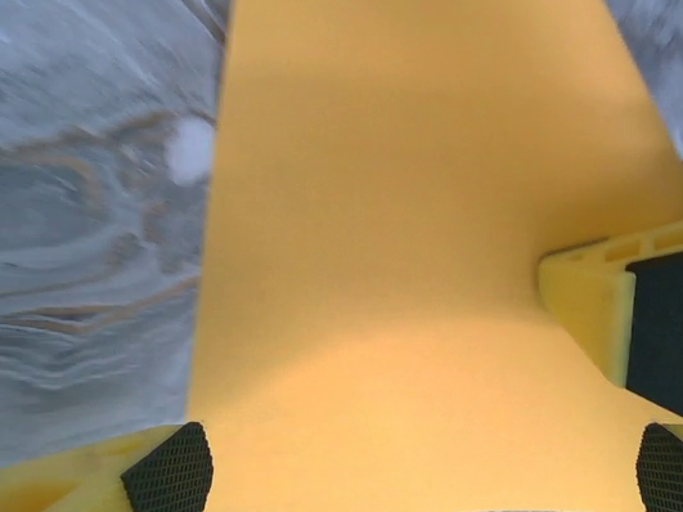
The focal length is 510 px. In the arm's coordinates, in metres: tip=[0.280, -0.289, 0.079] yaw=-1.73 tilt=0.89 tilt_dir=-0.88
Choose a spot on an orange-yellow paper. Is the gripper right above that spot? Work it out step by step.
Orange-yellow paper: pixel (440, 120)
Spot straight below the gripper: (278, 418)
Offset right in the image ≈ 0.038 m
Offset up in the image ≈ 0.091 m
Image right, in the arm's axes = (cos(yaw), sin(yaw)) = (cos(-1.73), sin(-1.73)) = (-0.159, -0.987)
Image up, in the arm's axes = (-sin(yaw), cos(yaw)) = (0.987, -0.159)
Move = offset right × image right + offset up × image up = 0.038 × (-0.159, -0.987) + 0.091 × (0.987, -0.159) = (0.084, -0.052) m
New position = tip + move = (0.280, -0.289) + (0.084, -0.052) = (0.364, -0.341) m
Length of the move = √(0.084² + (-0.052)²) = 0.099 m
Lined up (within 0.02 m)? 0.099 ≥ 0.02, so no
